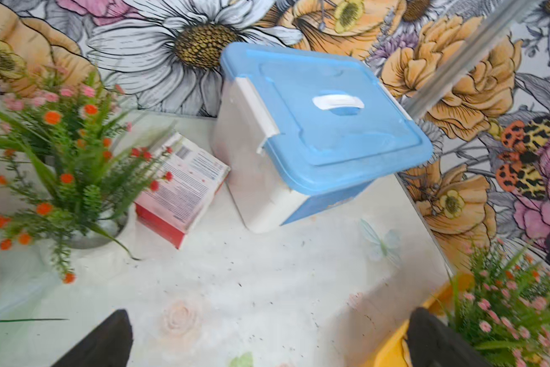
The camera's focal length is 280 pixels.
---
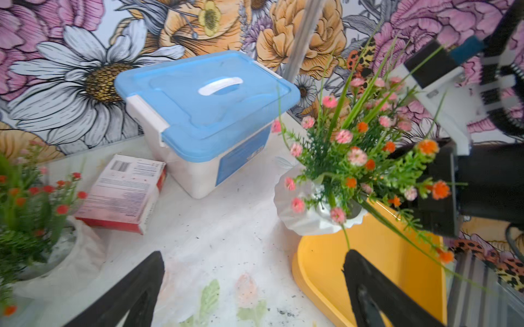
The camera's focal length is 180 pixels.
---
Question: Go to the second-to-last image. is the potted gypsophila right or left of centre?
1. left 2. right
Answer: 1

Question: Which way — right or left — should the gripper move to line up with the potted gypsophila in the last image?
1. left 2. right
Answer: 1

